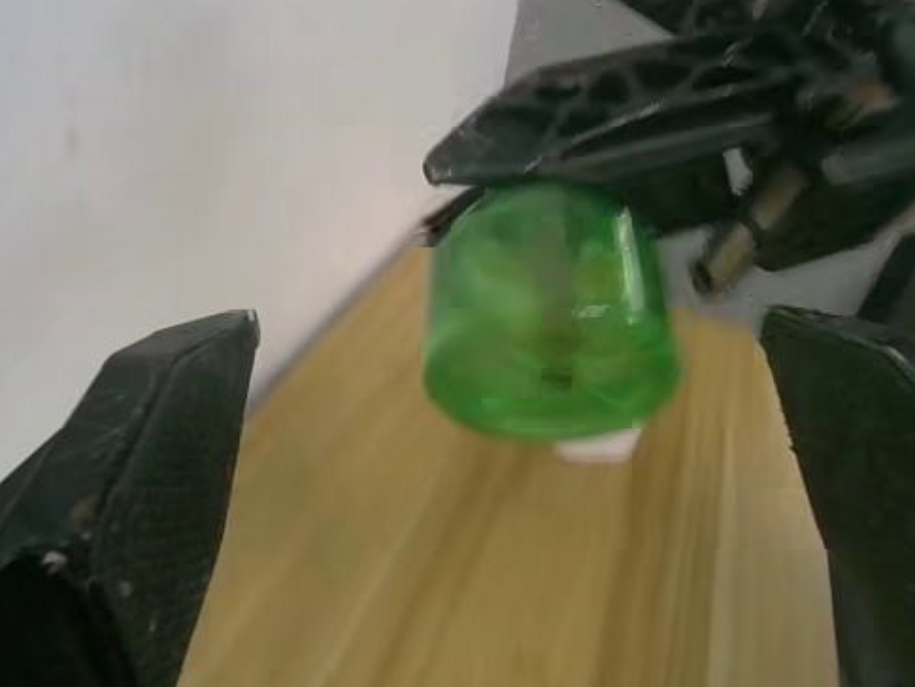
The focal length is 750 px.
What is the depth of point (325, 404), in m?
0.398
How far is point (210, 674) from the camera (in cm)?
26.8
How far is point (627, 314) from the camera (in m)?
0.116
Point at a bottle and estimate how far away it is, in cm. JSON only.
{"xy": [551, 319], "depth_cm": 11.6}
